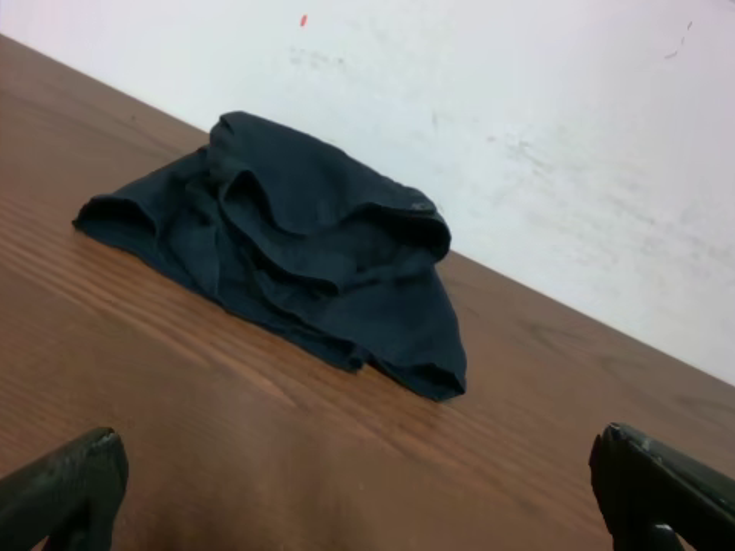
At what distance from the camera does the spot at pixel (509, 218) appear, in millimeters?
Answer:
602mm
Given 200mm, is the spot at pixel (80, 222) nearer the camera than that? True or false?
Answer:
false
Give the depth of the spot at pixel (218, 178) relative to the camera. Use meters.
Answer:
0.39m
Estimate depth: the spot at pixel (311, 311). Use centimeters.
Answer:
37cm
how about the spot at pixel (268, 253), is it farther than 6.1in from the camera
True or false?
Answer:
true
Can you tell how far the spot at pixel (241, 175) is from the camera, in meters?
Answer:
0.39m
